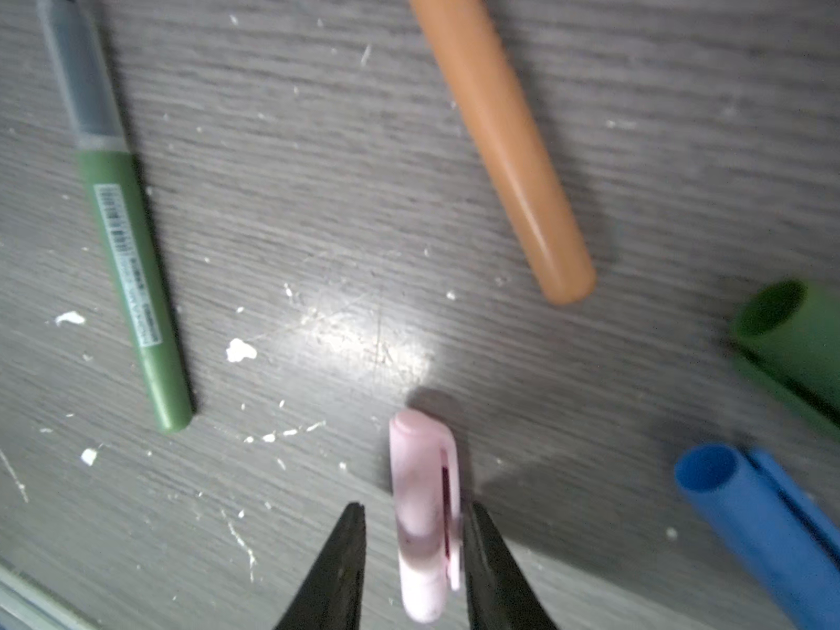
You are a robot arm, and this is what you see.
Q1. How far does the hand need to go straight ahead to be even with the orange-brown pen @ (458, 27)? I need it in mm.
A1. Approximately 14 mm.

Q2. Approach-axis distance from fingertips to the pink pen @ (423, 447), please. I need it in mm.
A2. Approximately 5 mm.

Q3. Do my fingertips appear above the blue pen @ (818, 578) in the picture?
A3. Yes.

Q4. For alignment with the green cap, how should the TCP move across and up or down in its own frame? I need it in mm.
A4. Right: 67 mm; up: 56 mm.

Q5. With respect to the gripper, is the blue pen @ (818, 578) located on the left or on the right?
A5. Right.

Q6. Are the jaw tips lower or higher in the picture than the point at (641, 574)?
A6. Higher.

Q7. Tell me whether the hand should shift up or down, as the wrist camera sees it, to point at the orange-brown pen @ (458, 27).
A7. Up.

